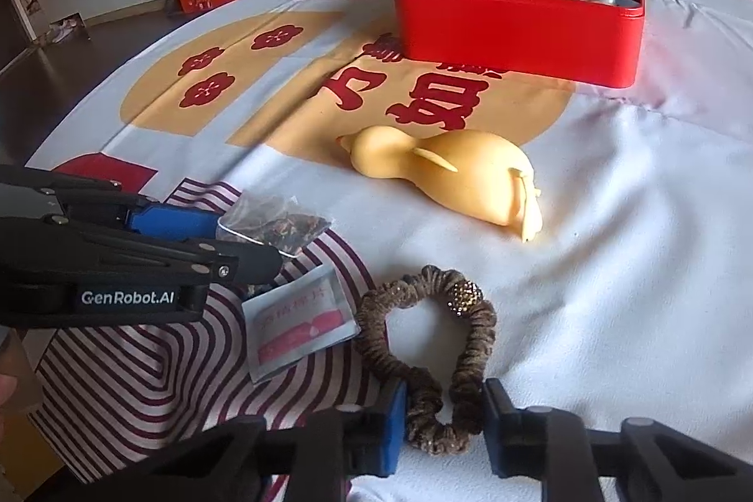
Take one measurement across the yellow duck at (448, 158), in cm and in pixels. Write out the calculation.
Real size ≈ 3.6 cm
Endpoints: (432, 198), (460, 130)
Size in the image = √((460 - 432)² + (198 - 130)²) = 74 px
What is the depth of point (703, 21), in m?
0.367
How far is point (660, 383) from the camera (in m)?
0.168
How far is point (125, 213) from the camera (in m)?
0.180
